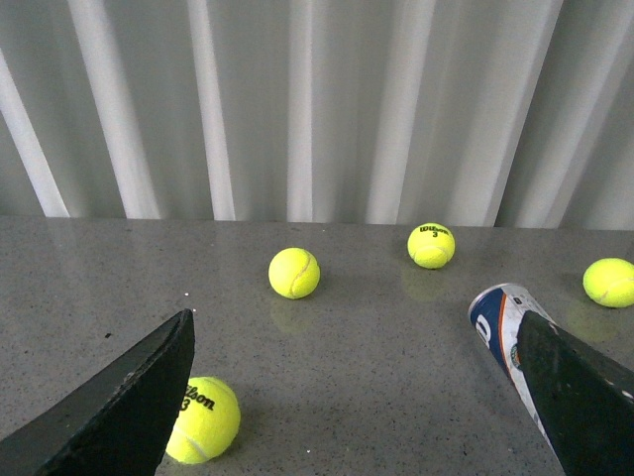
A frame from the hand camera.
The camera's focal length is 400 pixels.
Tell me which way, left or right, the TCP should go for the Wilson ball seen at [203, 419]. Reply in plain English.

From the hand's current position, the Wilson ball seen at [203, 419] is to the left.

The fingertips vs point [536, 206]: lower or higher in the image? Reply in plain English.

The fingertips are lower in the image.

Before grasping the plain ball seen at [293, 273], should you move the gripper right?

no

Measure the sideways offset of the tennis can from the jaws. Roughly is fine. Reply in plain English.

Measured sideways from the fingers, the position of the tennis can is 168 mm to the right.

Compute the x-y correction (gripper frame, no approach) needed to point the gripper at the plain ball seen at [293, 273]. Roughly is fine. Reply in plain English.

To line the gripper up with the plain ball seen at [293, 273] in its own frame, it should move 37 mm to the left and 211 mm down.

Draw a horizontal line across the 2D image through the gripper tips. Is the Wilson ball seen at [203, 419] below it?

Yes.

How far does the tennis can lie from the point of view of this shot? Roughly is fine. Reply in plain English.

From the viewpoint of this photo, the tennis can is 382 mm away.

